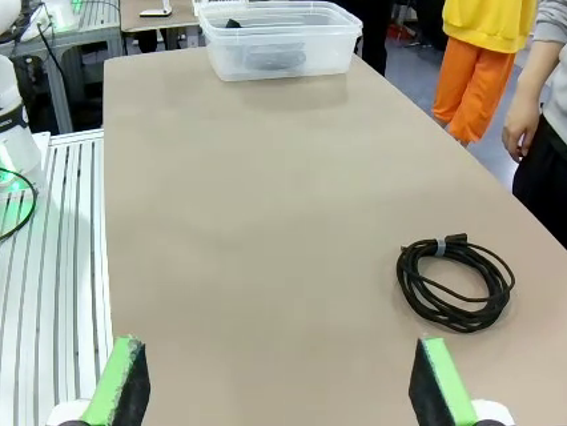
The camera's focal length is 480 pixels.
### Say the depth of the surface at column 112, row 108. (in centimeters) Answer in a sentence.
The z-distance from the camera to the surface at column 112, row 108 is 86.0 centimeters.

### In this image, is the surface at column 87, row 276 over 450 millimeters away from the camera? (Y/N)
Y

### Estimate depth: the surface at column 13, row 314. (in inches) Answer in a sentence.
The surface at column 13, row 314 has a depth from the camera of 25.6 inches.

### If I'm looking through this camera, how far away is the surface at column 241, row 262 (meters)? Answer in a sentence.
In camera coordinates, the surface at column 241, row 262 has a depth of 0.562 meters.

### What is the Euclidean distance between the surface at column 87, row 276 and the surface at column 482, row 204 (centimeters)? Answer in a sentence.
The surface at column 482, row 204 lies at a distance from the surface at column 87, row 276 of about 61.8 centimeters.

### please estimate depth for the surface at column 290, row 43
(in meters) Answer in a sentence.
The z-distance from the camera to the surface at column 290, row 43 is 0.924 meters.

